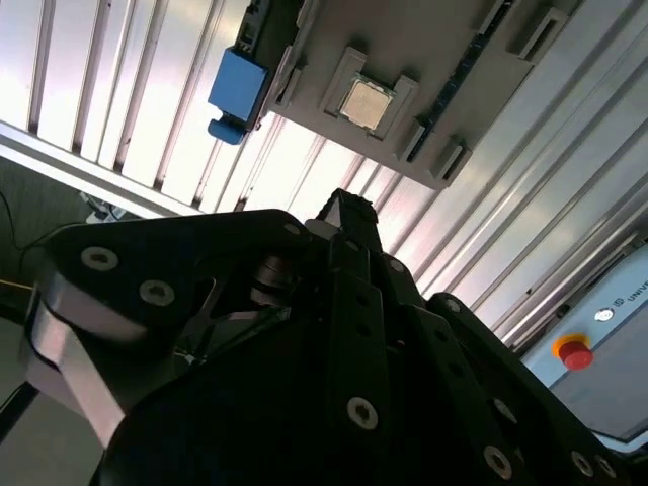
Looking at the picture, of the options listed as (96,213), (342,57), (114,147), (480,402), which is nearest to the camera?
(480,402)

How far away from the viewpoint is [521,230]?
0.398m

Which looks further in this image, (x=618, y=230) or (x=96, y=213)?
(x=96, y=213)

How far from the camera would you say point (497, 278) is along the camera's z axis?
0.431 metres

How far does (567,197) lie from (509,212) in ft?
0.174

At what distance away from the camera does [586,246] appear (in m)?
0.404

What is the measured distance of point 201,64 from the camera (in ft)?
1.092

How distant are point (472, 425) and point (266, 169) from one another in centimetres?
33.4

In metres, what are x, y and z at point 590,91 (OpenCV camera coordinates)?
(0.223, -0.124, 0.329)

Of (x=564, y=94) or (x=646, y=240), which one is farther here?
(x=646, y=240)

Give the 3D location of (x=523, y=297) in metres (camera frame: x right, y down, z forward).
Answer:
(0.224, 0.062, 0.443)

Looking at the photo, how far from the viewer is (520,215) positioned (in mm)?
390

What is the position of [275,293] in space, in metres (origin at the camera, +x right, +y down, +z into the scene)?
(-0.013, 0.014, 0.111)

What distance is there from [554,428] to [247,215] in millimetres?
87

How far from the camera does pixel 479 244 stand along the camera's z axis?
40.9cm

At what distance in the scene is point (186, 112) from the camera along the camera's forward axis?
0.354m

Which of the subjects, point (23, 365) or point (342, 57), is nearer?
point (23, 365)

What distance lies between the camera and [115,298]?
6.8 cm

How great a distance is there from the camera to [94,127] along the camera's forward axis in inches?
14.38

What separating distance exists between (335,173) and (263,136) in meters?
0.074

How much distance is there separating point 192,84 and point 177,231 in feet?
0.965

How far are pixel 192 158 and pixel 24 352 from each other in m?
0.317

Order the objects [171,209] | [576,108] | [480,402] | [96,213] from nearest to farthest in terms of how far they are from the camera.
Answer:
[480,402] < [576,108] < [171,209] < [96,213]
